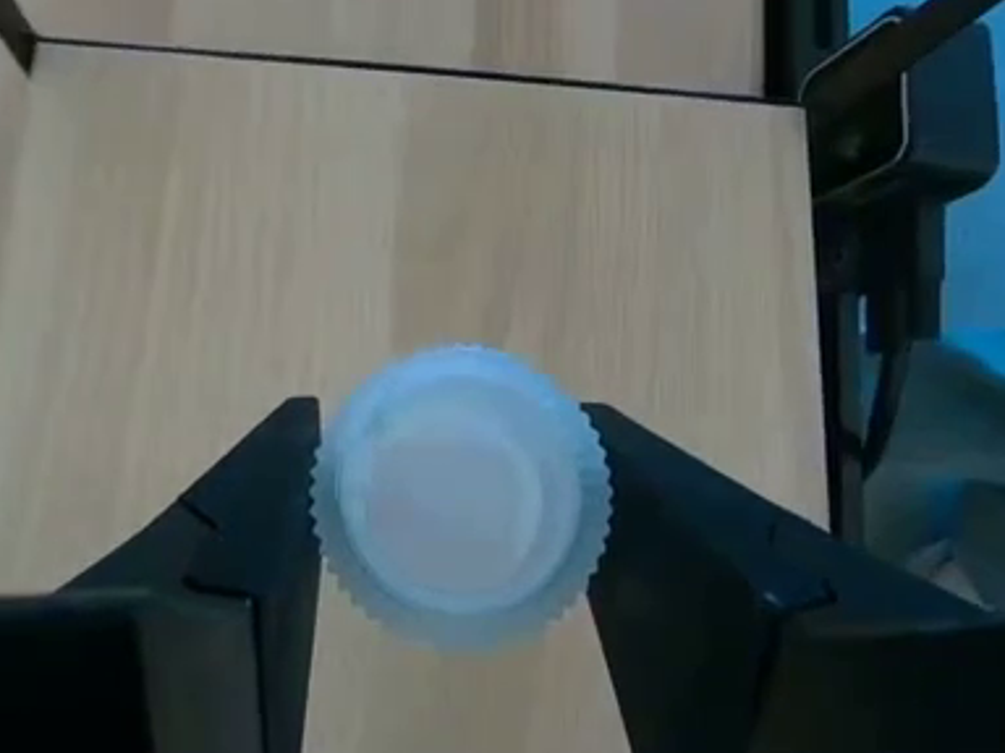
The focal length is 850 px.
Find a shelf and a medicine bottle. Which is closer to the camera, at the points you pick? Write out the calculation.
Shelf: pixel (399, 223), depth ≈ 20.6 cm
Medicine bottle: pixel (464, 495), depth ≈ 9.0 cm
Compare the depths: 9.0 < 20.6
Closer: medicine bottle
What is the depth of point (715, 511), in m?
0.075
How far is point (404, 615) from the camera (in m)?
0.087
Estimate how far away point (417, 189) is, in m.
0.208
